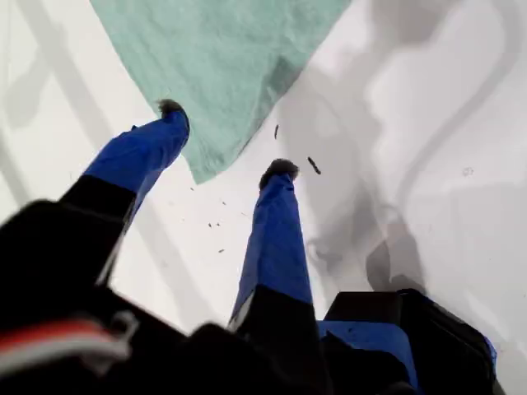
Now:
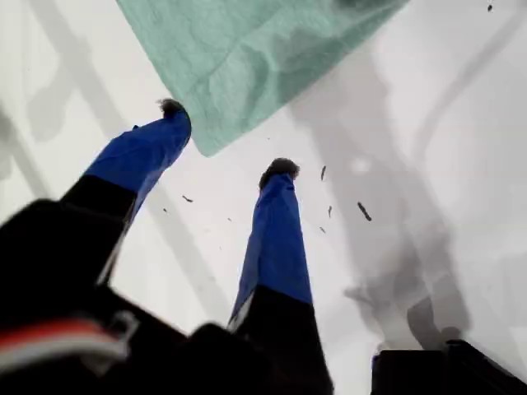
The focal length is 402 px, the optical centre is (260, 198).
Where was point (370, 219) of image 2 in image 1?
[320, 172]
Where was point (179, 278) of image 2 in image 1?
[144, 258]
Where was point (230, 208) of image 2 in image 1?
[193, 177]
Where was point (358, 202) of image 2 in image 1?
[308, 157]
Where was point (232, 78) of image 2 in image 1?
[193, 48]
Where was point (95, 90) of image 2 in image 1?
[68, 73]
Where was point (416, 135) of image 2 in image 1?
[357, 85]
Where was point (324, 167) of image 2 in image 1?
[276, 126]
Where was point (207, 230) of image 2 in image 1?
[172, 202]
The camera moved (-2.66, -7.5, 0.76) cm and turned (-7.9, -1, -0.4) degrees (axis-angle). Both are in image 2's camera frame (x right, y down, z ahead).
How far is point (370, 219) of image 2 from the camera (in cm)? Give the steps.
In image 1: (320, 172)
Lens distortion: small
Corrected for the turn = (320, 172) rotated by (7.9, 1, 0.4) degrees = (329, 116)
Shift in y = 116 - 219 = -103 px
Pixels from centre = 116 - 198 = -82 px
Depth = (focal length · move down - pixels from centre · move ahead) / shift = (402 · (-7.5) - (-82) · 0.76) / (-103) = (-3015 - (-62.32)) / (-103) = -2952.68 / (-103) = 28.7 cm
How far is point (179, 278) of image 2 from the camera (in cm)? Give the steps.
In image 1: (144, 258)
Lens distortion: small
Corrected for the turn = (144, 258) rotated by (7.9, 1, 0.4) degrees = (153, 201)
Shift in y = 201 - 278 = -77 px
Pixels from centre = 201 - 198 = 3 px
Depth = (focal length · move down - pixels from centre · move ahead) / shift = (402 · (-7.5) - 3 · 0.76) / (-77) = (-3015 - 2.28) / (-77) = -3017.28 / (-77) = 39.2 cm
